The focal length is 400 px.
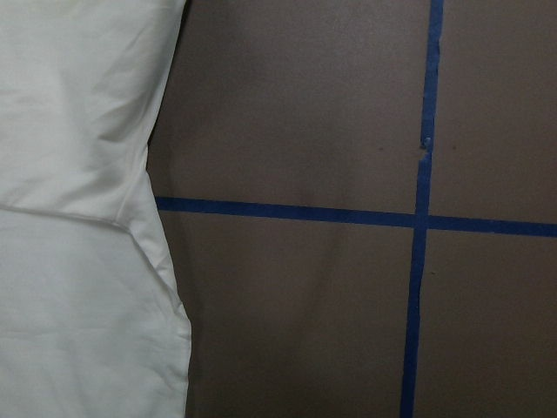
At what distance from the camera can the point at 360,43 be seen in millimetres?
301

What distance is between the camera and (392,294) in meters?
0.300

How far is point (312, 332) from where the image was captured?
0.299 m

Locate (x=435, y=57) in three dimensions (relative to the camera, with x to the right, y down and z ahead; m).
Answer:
(0.117, -0.112, 0.301)

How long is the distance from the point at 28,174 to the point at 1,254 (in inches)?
2.44

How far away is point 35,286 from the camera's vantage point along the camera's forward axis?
0.293 metres

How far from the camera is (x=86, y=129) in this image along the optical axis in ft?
0.968

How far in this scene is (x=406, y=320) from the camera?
0.300m

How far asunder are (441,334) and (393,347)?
3.7cm

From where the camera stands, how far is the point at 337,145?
0.984 feet

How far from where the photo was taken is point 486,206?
0.302m

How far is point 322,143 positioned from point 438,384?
20.0 cm

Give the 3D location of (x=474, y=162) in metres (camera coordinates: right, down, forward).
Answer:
(0.146, -0.034, 0.302)

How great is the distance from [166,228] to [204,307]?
2.55 inches

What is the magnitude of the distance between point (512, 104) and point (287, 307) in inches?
8.95

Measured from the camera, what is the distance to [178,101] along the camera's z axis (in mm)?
298

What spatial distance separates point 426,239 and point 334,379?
125 mm

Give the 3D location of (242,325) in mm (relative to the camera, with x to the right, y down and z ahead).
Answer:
(-28, 87, 298)
